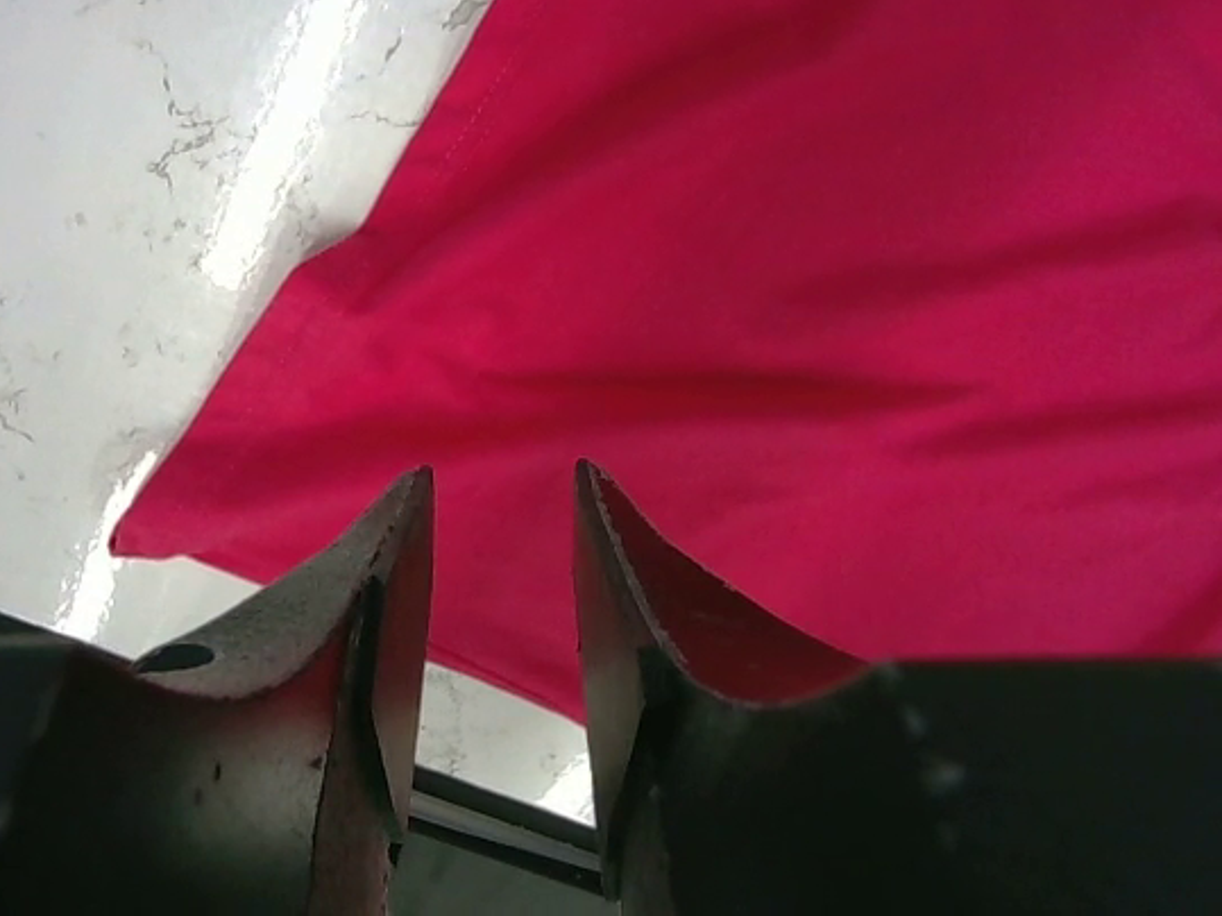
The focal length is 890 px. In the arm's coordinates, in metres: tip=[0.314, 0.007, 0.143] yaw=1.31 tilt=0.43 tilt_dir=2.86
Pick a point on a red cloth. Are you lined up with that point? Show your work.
Red cloth: pixel (801, 207)
Going straight down, the gripper lands at: (500, 250)
Error right in the picture ≈ 0.089 m
Error up in the picture ≈ 0.013 m
Picture right, in the arm's axes = (cos(yaw), sin(yaw)) = (cos(1.31), sin(1.31)) = (0.258, 0.966)
Picture up, in the arm's axes = (-sin(yaw), cos(yaw)) = (-0.966, 0.258)
Move = error right * picture right + error up * picture up = 0.089 * (0.258, 0.966) + 0.013 * (-0.966, 0.258) = (0.010, 0.089) m
Target = tip + move = (0.314, 0.007) + (0.010, 0.089) = (0.324, 0.096) m
Length of the move = sqrt(0.010^2 + 0.089^2) = 0.090 m
Lined up (within 0.02 m)? 0.090 >= 0.02, so no
